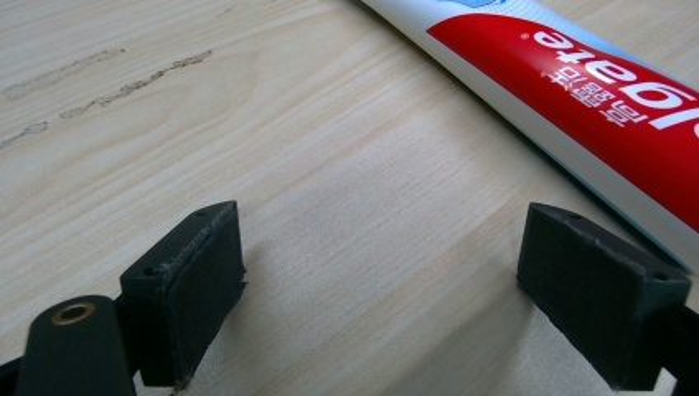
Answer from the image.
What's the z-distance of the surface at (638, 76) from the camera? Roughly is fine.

4 in.

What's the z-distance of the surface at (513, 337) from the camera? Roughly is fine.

4 in.

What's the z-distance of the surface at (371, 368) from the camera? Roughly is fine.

4 in.

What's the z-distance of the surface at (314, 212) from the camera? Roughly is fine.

4 in.

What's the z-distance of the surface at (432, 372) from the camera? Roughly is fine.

4 in.

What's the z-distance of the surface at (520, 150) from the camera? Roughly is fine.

5 in.

